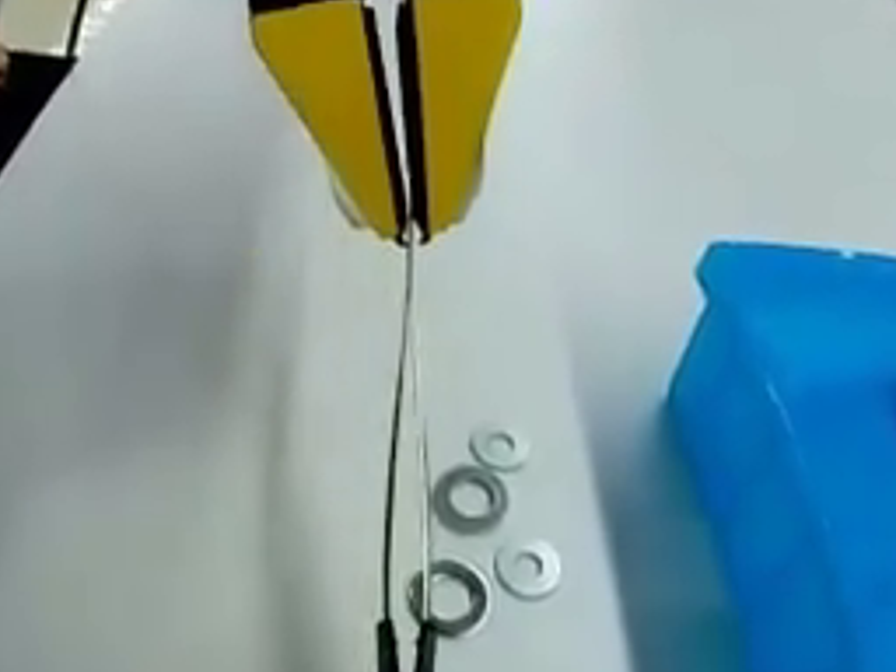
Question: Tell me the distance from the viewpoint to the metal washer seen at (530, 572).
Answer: 17.3 centimeters, roughly.

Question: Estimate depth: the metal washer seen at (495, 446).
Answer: It's 19.8 centimeters away.

